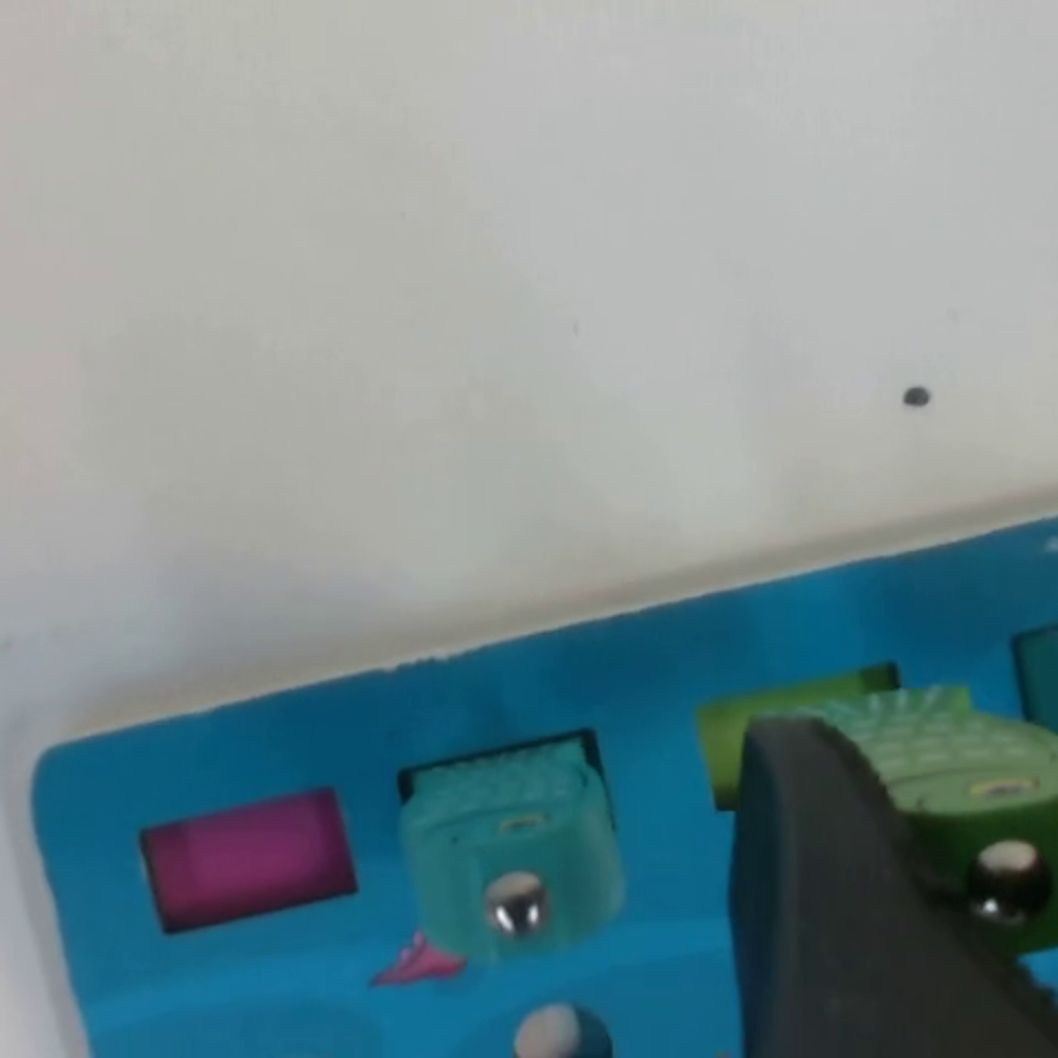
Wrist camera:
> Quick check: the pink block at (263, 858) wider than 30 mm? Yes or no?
No.
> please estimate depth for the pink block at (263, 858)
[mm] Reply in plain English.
I'd estimate 171 mm.
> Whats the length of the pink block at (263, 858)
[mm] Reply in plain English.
I'd put the pink block at (263, 858) at 26 mm.
